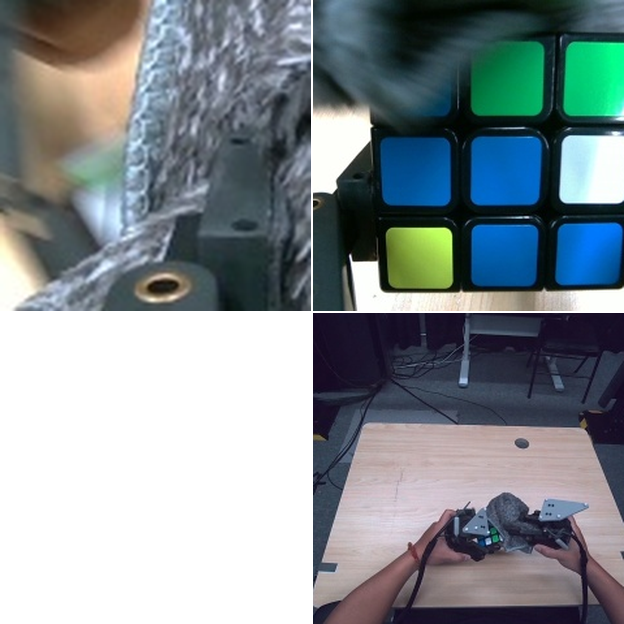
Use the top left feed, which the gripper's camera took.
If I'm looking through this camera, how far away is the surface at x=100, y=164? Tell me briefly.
About 0.276 m.

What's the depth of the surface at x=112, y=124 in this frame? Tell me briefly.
Estimated at 0.293 m.

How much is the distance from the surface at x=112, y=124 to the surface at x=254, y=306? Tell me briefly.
Around 0.223 m, point to point.

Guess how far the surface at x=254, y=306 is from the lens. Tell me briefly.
Close to 0.073 m.

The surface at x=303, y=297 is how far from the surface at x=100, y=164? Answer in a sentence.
The distance is about 0.202 m.

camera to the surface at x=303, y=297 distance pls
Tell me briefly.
Approximately 0.078 m.

